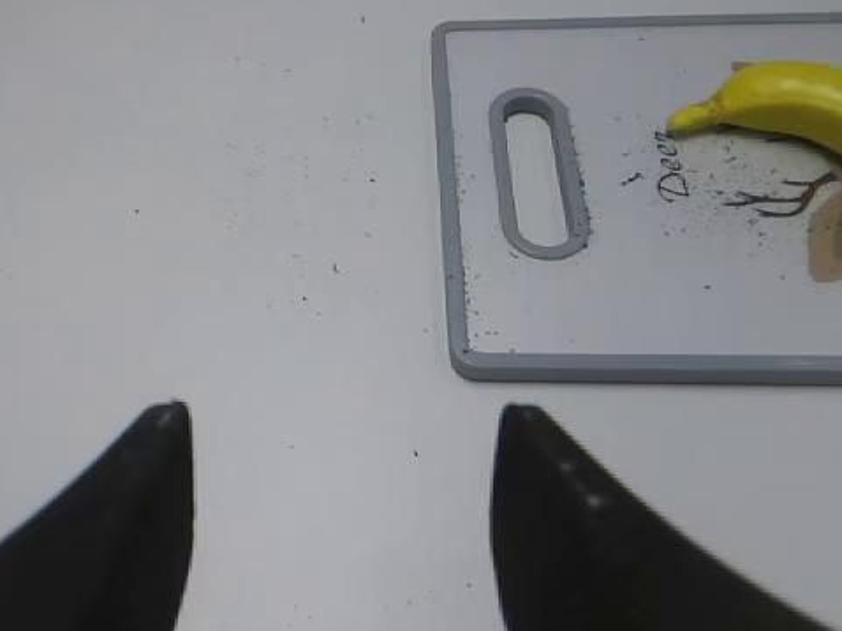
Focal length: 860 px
How close are the fingertips to the cutting board seen at (668, 282), distance-wise?
=> 0.305 m
sideways move needed to align with the banana seen at (828, 106)?
=> 0.230 m to the right
What's the approach distance from the fingertips to the banana seen at (828, 106)?
=> 0.303 m
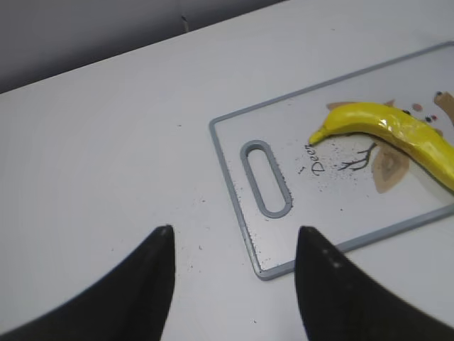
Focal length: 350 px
How close are the fingertips to the banana seen at (385, 122), distance-wise?
=> 0.343 m
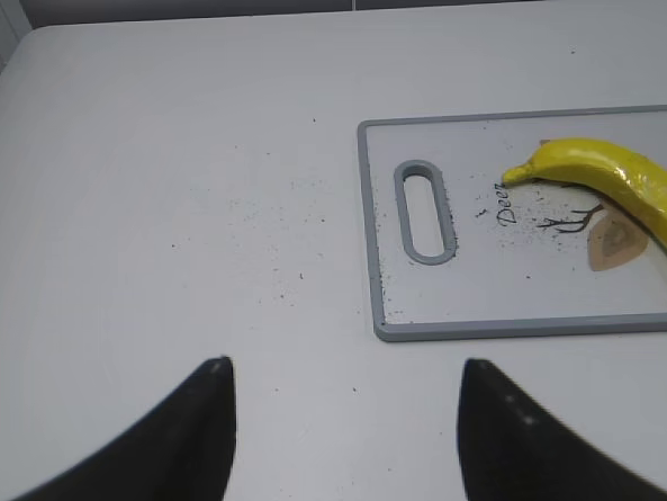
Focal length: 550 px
How close are the fingertips to the banana seen at (607, 168), distance-wise?
=> 0.376 m
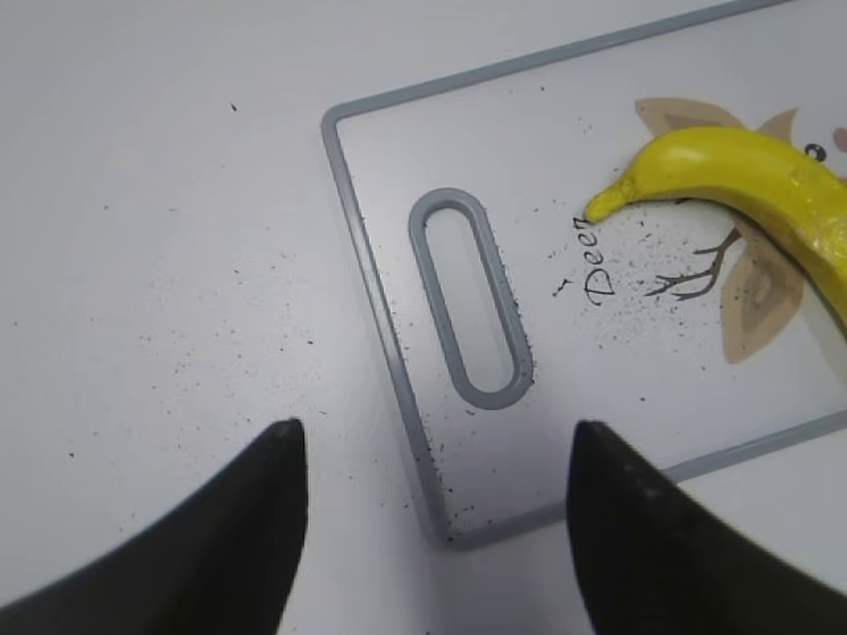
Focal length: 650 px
How close are the fingertips to the banana seen at (739, 168), distance-wise?
=> 0.245 m
